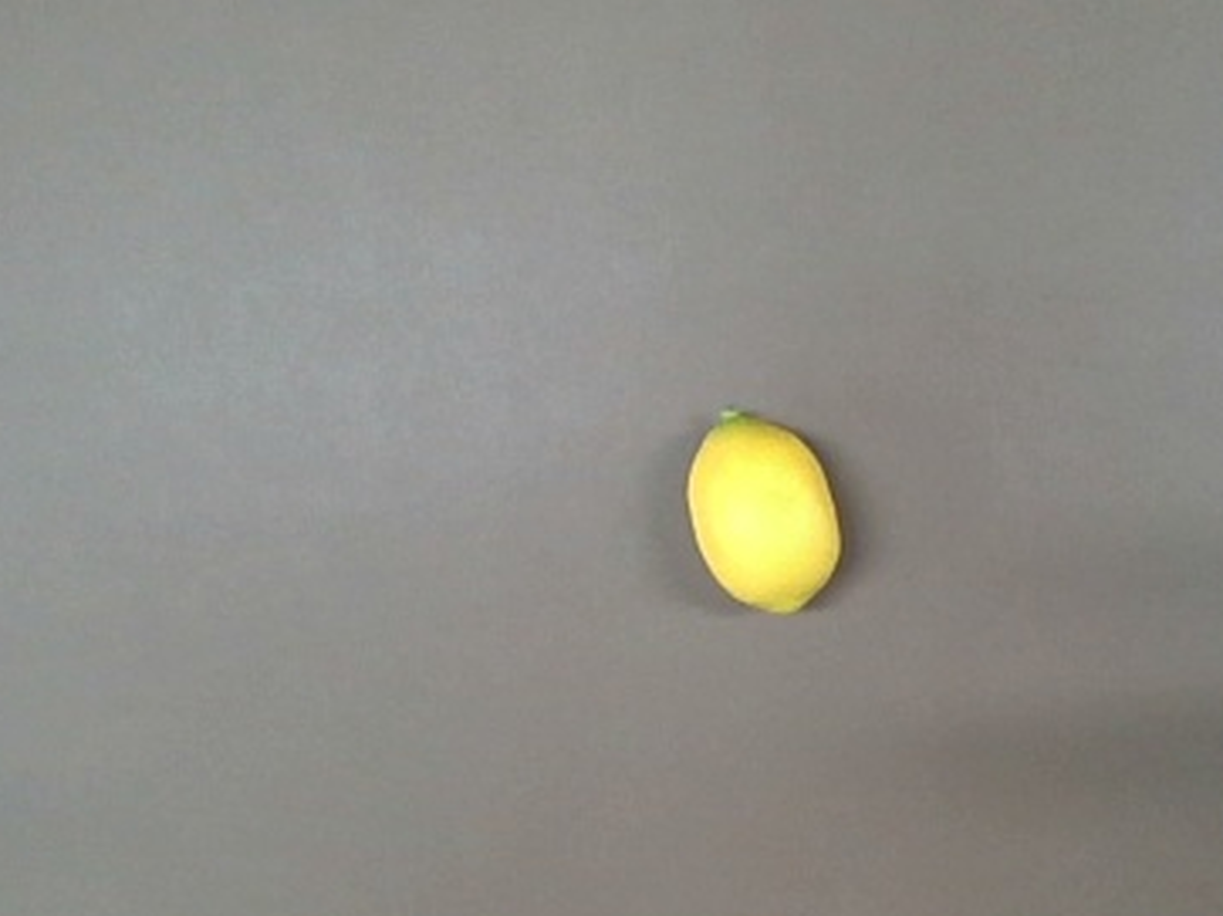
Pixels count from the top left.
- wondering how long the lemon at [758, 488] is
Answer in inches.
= 3.6
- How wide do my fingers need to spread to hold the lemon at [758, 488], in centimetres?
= 6.0
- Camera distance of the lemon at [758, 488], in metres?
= 0.559
